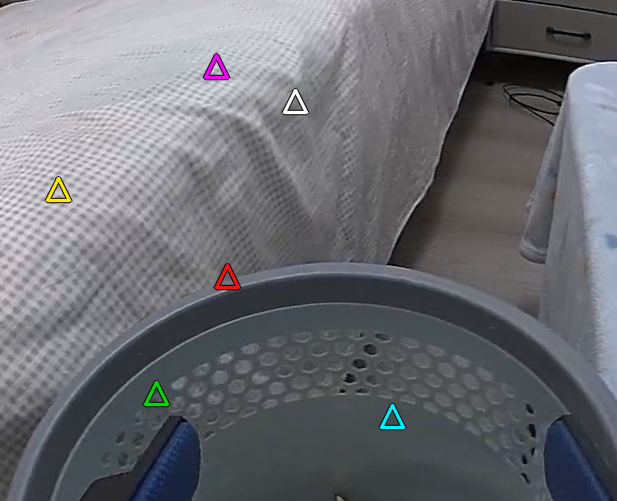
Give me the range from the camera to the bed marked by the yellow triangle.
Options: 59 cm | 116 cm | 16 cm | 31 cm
31 cm

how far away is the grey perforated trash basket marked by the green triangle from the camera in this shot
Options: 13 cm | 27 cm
27 cm

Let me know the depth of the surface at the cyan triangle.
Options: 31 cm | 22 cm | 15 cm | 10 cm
31 cm

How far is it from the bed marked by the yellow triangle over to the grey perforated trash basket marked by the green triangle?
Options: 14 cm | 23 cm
14 cm

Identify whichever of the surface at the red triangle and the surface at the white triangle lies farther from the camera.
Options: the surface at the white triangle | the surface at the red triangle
the surface at the white triangle

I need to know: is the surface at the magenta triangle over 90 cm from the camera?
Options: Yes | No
No

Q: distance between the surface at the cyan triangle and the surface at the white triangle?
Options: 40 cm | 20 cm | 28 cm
28 cm

